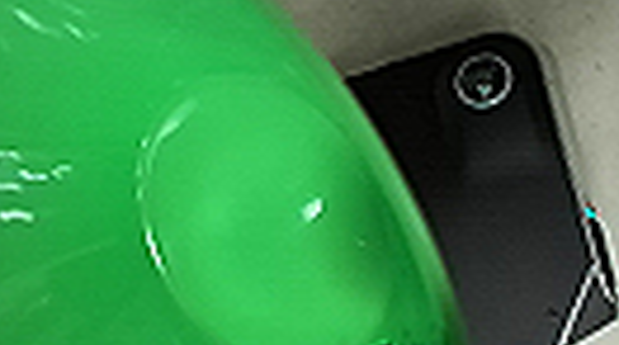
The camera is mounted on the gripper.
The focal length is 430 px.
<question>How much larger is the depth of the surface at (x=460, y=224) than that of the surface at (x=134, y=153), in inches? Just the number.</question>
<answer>9.4</answer>
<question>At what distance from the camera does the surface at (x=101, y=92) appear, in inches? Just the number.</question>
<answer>6.9</answer>
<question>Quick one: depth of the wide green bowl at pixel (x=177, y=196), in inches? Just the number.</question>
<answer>7.3</answer>
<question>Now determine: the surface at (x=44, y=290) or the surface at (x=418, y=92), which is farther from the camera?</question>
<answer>surface at (x=418, y=92)</answer>
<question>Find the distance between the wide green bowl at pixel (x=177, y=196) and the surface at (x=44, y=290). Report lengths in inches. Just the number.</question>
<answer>2.7</answer>
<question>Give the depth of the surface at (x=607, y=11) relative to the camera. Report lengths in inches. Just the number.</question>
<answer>24.1</answer>
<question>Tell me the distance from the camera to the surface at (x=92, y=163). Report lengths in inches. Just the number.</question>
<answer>7.3</answer>
